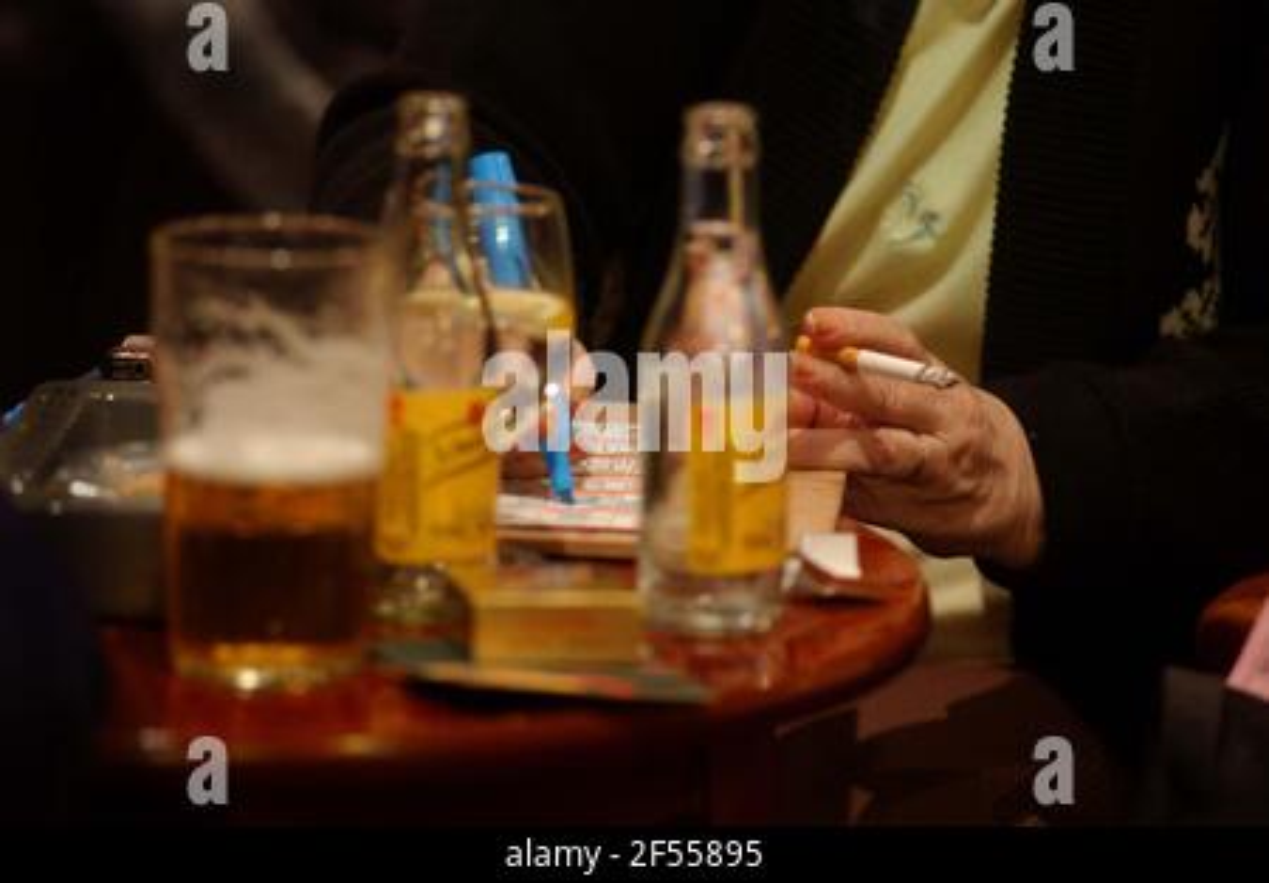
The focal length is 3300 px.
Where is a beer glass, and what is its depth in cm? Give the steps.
Position in the image: (266, 441)
Edges: (266, 215), (266, 684)
Span in pixels = 684 - 215 = 469 px
True span ≈ 14.8 cm
Depth = focal length × true span / span in pixels = 3300 × 14.8 / 469 = 104.1 cm
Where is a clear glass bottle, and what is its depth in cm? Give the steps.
Position in the image: (432, 376)
Edges: (432, 94), (432, 624)
Span in pixels = 624 - 94 = 530 px
True span ≈ 17.9 cm
Depth = focal length × true span / span in pixels = 3300 × 17.9 / 530 = 111.5 cm
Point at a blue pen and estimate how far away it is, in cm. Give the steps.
Position in the image: (517, 277)
Edges: (483, 153), (571, 500)
Span in pixels = √((571 - 483)² + (500 - 153)²) = 358 px
True span ≈ 13.3 cm
Depth = focal length × true span / span in pixels = 3300 × 13.3 / 358 = 122.6 cm
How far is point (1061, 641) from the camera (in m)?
1.534
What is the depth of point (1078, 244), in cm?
157.1
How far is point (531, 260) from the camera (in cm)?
123.0
